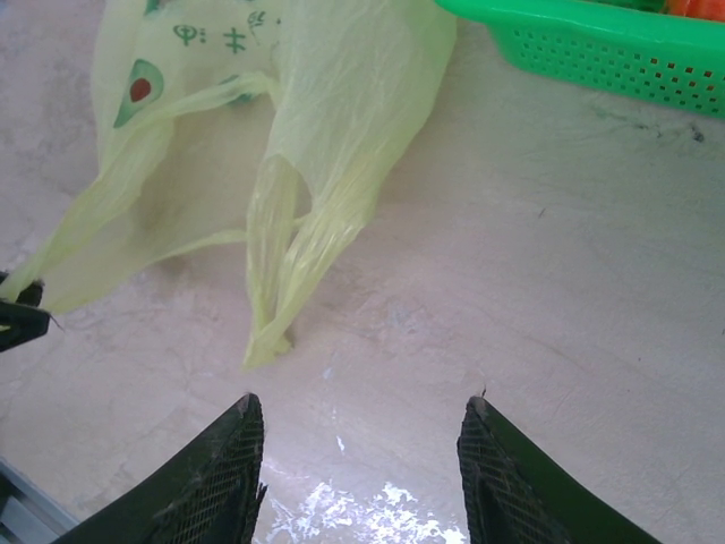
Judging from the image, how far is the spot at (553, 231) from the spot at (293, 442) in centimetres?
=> 21
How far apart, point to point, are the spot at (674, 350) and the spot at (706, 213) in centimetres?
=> 7
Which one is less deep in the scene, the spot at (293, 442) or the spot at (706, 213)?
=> spot at (706, 213)
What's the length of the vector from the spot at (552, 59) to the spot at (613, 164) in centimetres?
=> 7
